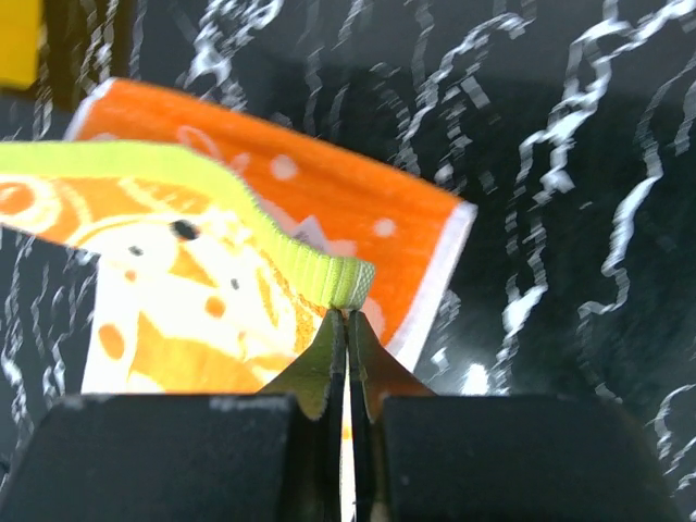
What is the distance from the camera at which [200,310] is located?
293 mm

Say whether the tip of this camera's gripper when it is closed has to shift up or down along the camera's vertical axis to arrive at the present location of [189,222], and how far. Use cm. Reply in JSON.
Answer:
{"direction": "up", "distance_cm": 4.1}

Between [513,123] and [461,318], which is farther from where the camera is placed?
[461,318]

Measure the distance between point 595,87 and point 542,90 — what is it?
0.024 metres

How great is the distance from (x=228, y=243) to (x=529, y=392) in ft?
0.588

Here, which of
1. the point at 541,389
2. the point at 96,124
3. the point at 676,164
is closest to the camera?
the point at 676,164

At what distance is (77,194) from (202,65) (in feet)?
0.412

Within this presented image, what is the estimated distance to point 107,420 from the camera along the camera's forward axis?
33 millimetres

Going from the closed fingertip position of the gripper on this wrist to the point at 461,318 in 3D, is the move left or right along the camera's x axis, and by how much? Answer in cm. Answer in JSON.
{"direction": "right", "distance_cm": 6.4}

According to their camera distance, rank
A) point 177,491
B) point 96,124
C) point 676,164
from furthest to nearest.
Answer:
point 96,124
point 676,164
point 177,491

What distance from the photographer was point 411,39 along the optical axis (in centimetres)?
23.1

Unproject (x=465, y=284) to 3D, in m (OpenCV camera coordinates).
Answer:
(0.063, 0.010, 0.238)

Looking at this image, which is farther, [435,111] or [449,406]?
[435,111]

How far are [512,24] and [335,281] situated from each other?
17.0 cm

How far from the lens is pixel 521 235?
225 millimetres

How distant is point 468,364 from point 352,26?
8.03 inches

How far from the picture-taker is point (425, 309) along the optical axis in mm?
235

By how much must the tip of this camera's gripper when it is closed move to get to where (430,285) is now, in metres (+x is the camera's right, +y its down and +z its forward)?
(0.044, -0.009, 0.082)

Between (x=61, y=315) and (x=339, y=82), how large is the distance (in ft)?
0.981

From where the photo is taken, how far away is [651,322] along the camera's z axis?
0.209 m

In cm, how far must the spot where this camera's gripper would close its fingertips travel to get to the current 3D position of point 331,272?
1.9

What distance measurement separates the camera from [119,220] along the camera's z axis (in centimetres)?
21.9

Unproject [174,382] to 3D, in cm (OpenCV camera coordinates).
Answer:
(-13.1, 8.6, 31.1)

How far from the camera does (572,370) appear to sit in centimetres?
22.4

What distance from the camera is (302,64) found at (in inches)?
10.01

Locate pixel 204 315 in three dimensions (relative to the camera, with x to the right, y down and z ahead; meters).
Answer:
(-0.101, 0.035, 0.293)

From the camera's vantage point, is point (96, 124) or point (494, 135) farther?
point (96, 124)
